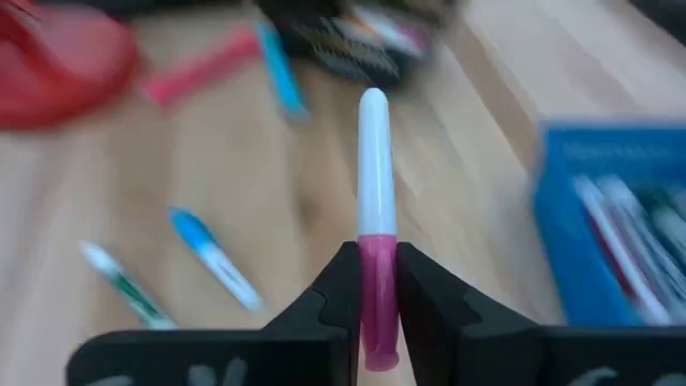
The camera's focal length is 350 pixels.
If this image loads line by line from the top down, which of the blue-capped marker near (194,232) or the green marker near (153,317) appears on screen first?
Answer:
the blue-capped marker
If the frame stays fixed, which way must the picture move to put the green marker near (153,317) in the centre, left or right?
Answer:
right
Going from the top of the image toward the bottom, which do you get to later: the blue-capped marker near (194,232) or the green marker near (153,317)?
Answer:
the green marker
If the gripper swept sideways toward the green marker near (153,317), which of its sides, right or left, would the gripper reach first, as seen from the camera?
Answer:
right
